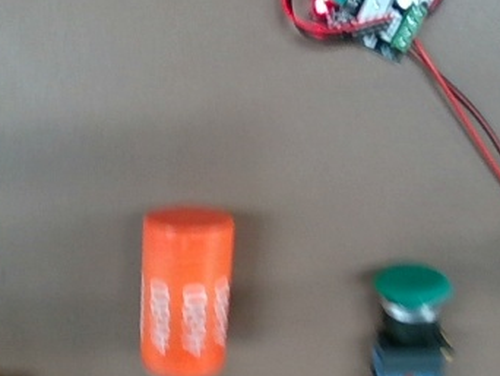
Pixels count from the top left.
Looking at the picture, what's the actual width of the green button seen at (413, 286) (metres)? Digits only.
0.038
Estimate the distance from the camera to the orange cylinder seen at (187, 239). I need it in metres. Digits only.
0.272
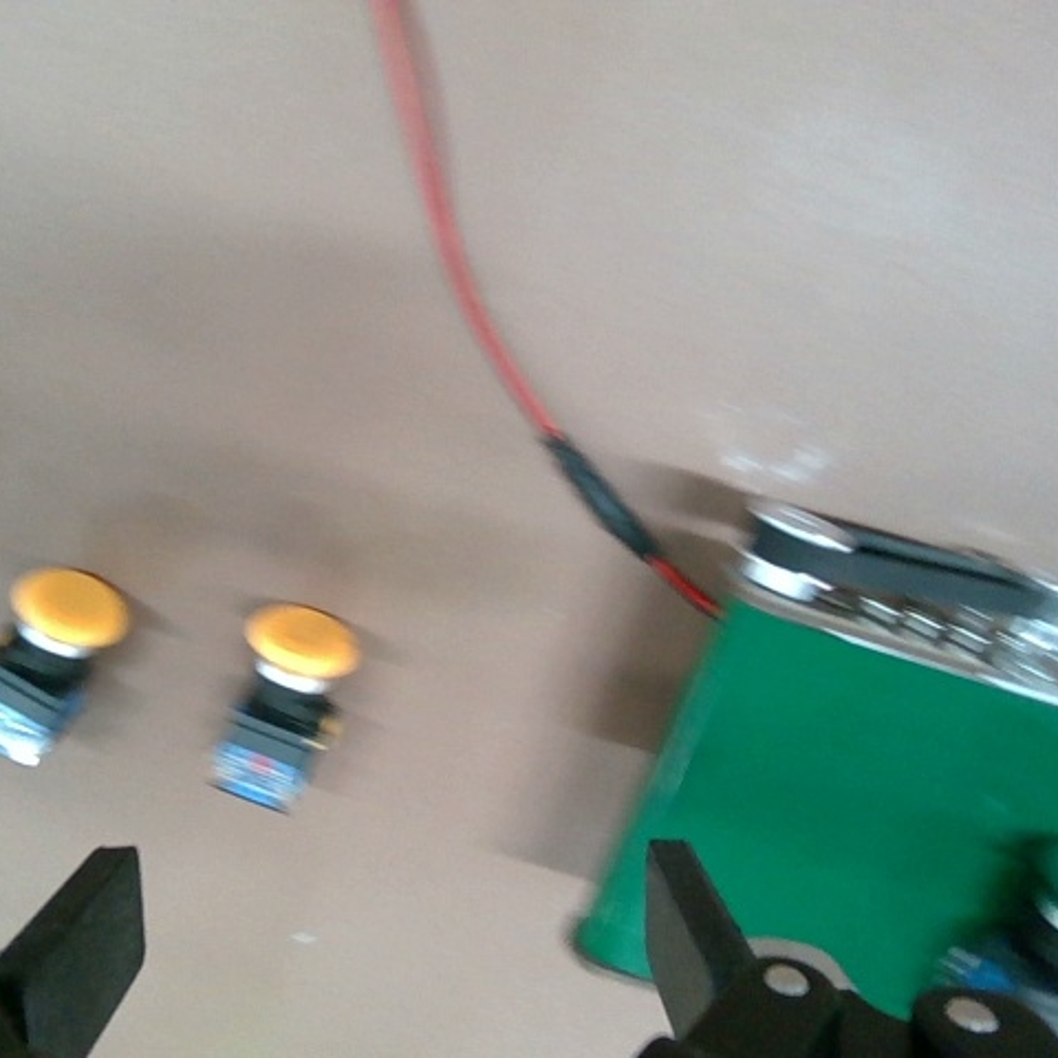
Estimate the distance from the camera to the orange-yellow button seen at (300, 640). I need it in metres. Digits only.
0.322
